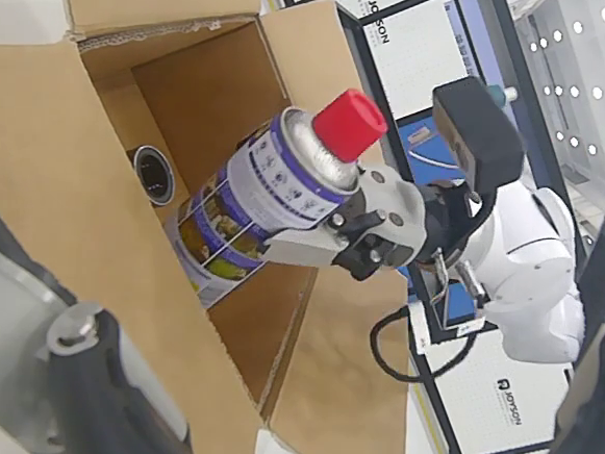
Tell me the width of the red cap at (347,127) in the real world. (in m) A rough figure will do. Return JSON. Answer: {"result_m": 0.04}
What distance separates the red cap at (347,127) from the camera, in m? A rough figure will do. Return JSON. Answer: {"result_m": 0.27}
